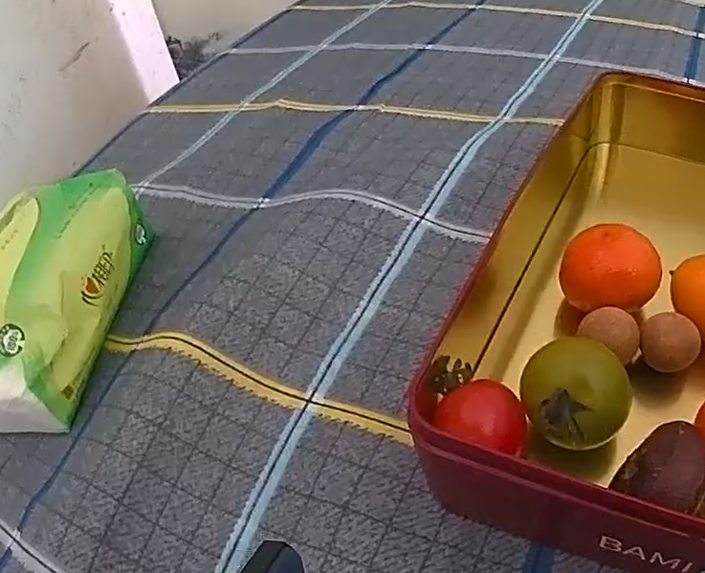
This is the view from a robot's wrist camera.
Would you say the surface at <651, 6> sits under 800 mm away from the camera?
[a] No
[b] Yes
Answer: b
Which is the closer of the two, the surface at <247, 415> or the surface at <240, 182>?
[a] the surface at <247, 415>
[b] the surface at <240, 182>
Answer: a
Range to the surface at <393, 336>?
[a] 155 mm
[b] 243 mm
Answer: b
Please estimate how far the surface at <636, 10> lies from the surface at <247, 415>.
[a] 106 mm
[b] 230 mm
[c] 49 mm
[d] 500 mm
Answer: d
